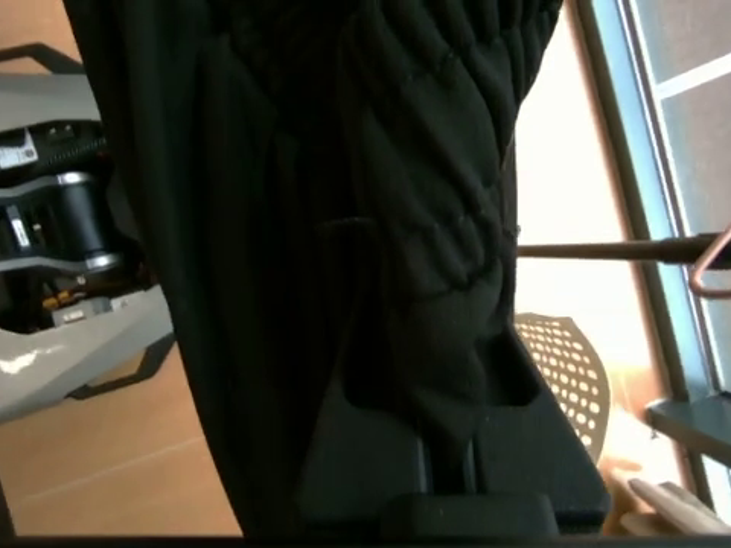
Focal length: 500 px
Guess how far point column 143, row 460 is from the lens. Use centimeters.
Roughly 111 cm.
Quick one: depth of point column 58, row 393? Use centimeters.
Roughly 85 cm.
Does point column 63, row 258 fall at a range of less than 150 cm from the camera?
Yes.
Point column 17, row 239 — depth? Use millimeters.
Roughly 765 mm.
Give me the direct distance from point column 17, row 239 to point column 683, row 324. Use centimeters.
Roughly 142 cm.
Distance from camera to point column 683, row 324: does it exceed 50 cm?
Yes.
